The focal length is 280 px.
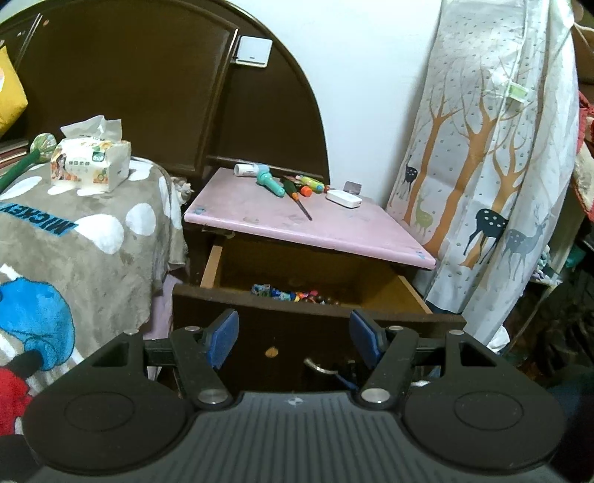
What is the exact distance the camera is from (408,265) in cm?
49.5

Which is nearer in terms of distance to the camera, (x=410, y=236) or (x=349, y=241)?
(x=349, y=241)

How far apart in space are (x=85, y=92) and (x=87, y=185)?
1.187 feet

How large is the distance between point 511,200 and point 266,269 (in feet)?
1.65

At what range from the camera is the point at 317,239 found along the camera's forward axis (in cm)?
45.6

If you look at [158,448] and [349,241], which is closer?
[158,448]

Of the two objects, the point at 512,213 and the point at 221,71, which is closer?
the point at 512,213

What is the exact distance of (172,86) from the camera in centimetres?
51.1

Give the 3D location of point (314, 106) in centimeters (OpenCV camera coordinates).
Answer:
(5.4, -38.3, 68.2)

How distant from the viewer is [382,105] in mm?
713

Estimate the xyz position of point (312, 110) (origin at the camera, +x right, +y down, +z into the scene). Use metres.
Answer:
(0.048, -0.374, 0.685)

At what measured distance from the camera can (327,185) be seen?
2.603 ft

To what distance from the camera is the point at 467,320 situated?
0.48 m

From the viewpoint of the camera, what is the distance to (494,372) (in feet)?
0.19

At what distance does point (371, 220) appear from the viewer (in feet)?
2.05

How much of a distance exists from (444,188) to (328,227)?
0.873 feet

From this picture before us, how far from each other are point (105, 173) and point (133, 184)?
71 millimetres

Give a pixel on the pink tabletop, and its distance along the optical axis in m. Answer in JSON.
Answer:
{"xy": [297, 223], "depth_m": 0.493}
